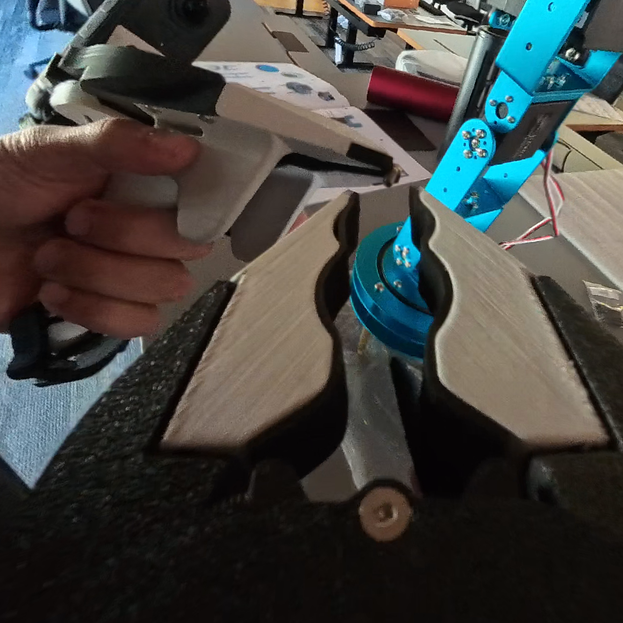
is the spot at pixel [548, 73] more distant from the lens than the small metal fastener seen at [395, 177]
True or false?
true

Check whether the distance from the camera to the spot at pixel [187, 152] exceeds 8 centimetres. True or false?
true

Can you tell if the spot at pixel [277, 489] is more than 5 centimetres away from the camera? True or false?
true

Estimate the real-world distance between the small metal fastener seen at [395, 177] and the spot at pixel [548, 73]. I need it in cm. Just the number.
11.0

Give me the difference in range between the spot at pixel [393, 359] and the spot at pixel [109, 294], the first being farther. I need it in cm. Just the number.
15.1

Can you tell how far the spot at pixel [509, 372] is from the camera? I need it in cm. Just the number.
7.1

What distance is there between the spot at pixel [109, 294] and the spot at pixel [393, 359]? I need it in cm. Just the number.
21.3

